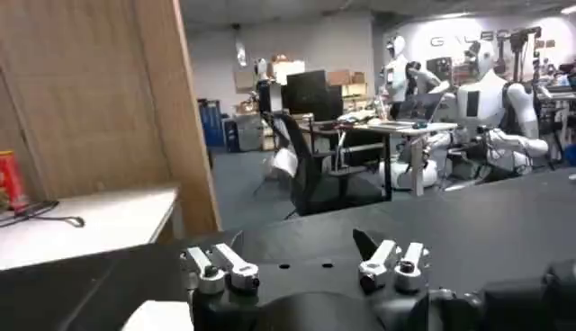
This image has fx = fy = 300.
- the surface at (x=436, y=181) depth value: 117.4 in.
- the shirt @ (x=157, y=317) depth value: 15.3 in.
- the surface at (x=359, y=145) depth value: 161.4 in.
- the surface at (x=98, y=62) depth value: 47.7 in.
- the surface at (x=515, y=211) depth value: 22.8 in.
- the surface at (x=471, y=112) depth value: 77.3 in.
